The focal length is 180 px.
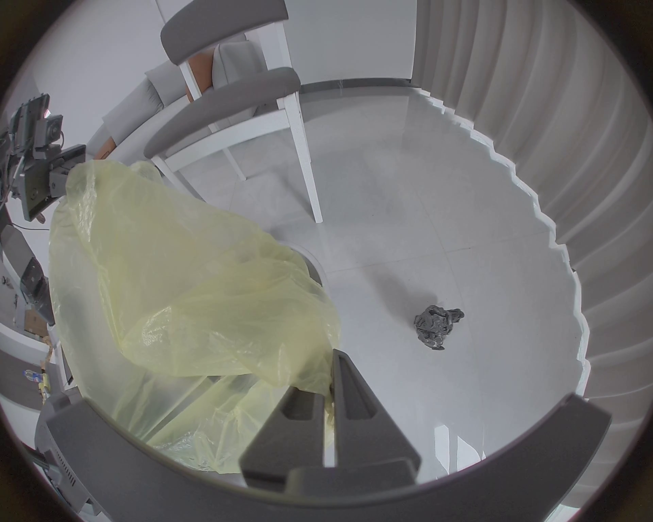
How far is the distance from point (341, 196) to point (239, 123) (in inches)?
17.93

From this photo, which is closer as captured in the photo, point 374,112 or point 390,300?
point 390,300

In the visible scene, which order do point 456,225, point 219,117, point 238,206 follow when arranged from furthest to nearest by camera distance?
1. point 238,206
2. point 456,225
3. point 219,117

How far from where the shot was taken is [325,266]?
1.821 ft

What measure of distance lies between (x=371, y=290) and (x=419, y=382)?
0.299m

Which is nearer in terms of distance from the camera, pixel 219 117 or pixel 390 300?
pixel 219 117

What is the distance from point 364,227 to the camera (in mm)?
597

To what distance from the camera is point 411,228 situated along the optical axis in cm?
57.4

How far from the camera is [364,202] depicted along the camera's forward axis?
641 mm

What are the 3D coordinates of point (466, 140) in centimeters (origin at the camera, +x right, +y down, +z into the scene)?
(87.5, -75.5, 77.9)

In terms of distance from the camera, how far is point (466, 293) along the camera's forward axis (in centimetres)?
46.3

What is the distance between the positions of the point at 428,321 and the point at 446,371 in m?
0.232

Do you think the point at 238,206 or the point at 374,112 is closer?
the point at 238,206

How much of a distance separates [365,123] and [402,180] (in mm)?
566

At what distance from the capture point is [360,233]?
0.589 meters

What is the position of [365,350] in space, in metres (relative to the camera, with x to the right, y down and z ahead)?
(0.107, 0.240, 0.444)

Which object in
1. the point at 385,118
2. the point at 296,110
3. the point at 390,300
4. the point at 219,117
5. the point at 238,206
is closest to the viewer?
the point at 219,117

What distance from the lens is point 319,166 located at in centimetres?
75.6

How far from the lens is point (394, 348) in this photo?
43.6 centimetres

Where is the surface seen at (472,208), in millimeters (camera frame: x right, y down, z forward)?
(598, -220, 580)

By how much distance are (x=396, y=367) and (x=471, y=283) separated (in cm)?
35.8

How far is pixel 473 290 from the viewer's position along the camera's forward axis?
0.462 metres

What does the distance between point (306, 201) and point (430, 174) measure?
0.569 m
